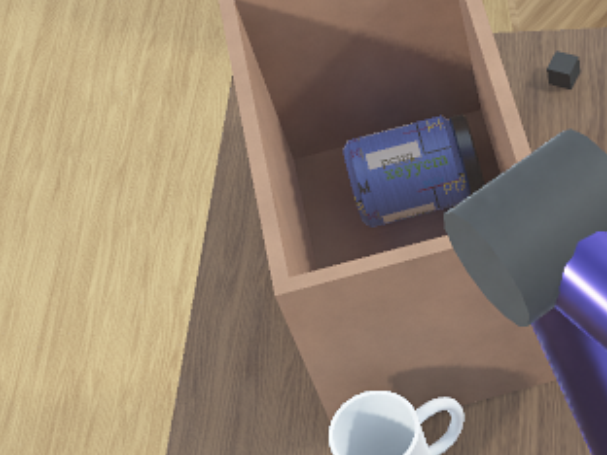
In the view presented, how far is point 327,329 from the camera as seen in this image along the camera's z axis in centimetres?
116.6

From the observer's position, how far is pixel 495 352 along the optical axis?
1232mm

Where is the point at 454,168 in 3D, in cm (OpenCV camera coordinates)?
(12.6, -5.0, 134.0)

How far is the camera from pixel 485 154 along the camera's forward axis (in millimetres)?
1421

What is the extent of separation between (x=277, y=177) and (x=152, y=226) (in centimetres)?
112.0

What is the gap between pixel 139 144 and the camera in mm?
2444

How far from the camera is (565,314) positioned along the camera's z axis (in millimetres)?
894

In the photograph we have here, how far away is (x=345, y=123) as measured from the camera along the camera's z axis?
4.710ft

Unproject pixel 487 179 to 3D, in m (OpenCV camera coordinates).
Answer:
(0.161, -0.042, 1.405)

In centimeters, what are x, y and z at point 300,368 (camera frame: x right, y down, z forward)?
(-0.2, 11.7, 134.2)

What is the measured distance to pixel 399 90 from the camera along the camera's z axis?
55.58 inches

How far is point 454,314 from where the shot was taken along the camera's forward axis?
46.39 inches

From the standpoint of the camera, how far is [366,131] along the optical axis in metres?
1.449
